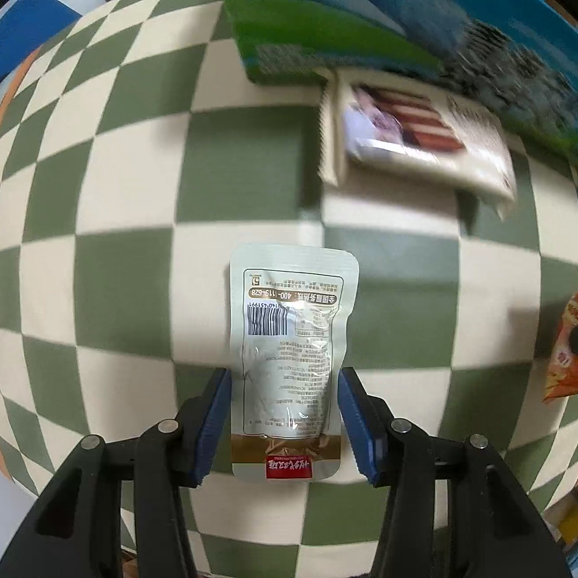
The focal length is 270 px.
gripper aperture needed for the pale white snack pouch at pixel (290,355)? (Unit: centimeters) Approx. 5.0 centimeters
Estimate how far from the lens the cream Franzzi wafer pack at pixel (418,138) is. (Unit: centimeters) Approx. 9.9 centimeters
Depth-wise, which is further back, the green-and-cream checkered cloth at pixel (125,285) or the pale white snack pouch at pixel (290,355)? The green-and-cream checkered cloth
